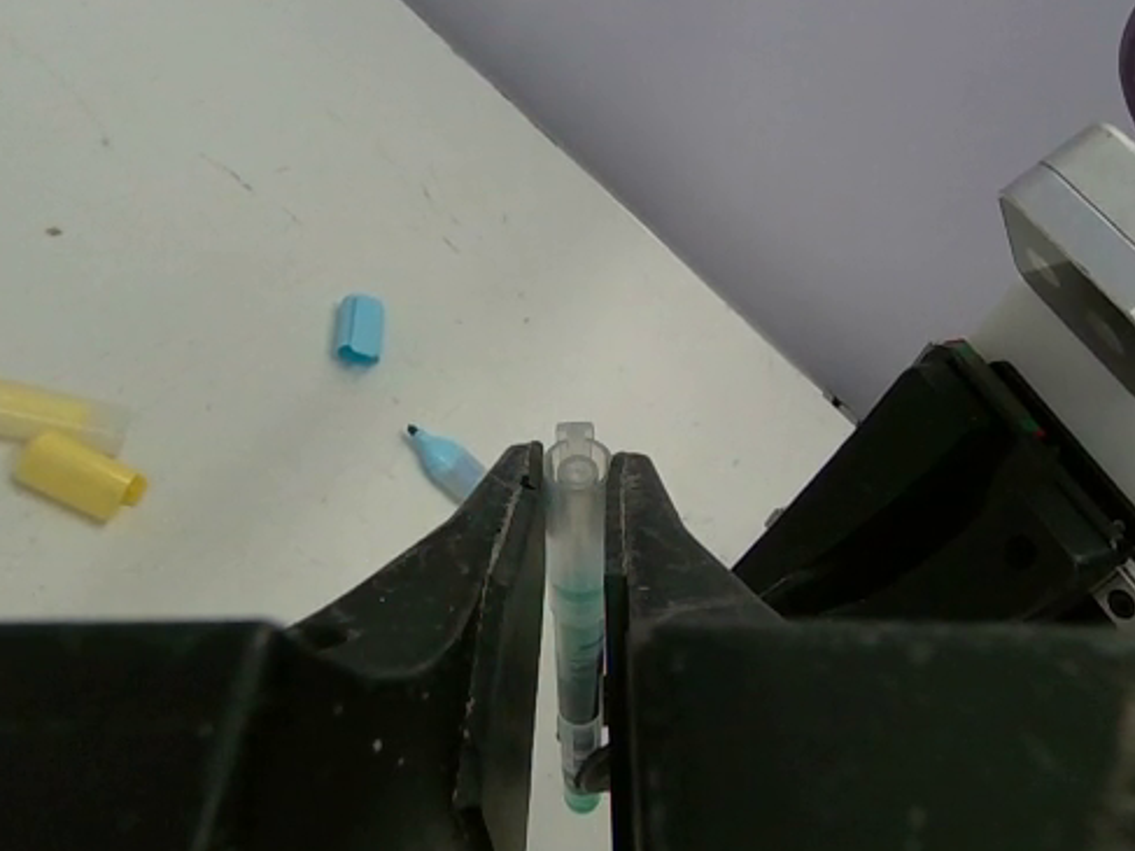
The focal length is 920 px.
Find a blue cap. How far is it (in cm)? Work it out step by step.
Location: (360, 327)
Edge pixels: (360, 294), (360, 367)
Size in the image = 367 - 294 = 73 px
Physical size ≈ 4.1 cm
Distance from the camera = focal length * physical size / size in the image = 920 * 4.1 / 73 = 51.7 cm
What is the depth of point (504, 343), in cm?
57.0
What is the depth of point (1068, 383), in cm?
19.9
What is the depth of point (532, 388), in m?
0.56
